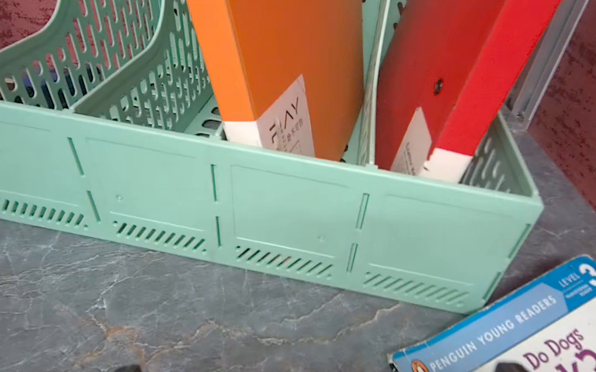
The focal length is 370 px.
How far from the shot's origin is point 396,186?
0.178 meters

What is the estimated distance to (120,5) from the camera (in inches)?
13.54

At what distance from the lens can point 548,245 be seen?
0.892 feet

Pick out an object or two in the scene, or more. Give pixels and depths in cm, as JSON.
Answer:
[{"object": "green file organizer", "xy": [162, 190], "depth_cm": 21.4}, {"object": "red folder", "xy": [477, 25], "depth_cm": 15.7}]

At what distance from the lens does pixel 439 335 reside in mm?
208

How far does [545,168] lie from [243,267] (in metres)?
0.298

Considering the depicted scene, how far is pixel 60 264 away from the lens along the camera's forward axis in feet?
0.781

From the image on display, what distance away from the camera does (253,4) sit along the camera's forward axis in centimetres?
16.9

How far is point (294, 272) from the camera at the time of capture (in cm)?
23.4

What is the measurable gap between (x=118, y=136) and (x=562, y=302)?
263 millimetres

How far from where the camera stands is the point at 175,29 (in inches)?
11.54

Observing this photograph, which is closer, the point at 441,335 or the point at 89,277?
the point at 441,335

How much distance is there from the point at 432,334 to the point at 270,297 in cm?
9.8

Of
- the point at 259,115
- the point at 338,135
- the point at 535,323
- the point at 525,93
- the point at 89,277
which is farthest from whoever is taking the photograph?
the point at 525,93

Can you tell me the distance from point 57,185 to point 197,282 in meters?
0.099

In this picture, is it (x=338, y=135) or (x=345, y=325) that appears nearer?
(x=345, y=325)

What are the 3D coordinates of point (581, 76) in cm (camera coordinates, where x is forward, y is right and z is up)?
(39.3, 31.4, 11.3)

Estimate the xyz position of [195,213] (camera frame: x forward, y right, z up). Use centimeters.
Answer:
(21.9, -5.9, -1.4)
